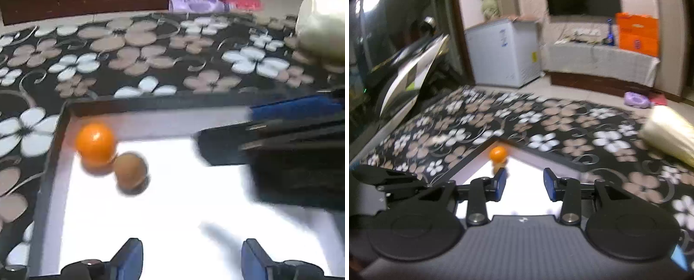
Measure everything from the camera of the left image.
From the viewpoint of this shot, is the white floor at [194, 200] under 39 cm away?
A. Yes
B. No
A. Yes
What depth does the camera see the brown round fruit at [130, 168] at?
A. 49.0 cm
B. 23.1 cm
B. 23.1 cm
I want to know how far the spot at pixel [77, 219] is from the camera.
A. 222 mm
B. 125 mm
A. 222 mm
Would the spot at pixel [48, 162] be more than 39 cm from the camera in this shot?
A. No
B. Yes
A. No
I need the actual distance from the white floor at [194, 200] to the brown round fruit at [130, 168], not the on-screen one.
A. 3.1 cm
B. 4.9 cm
B. 4.9 cm
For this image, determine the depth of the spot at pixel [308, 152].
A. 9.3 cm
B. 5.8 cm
A. 9.3 cm
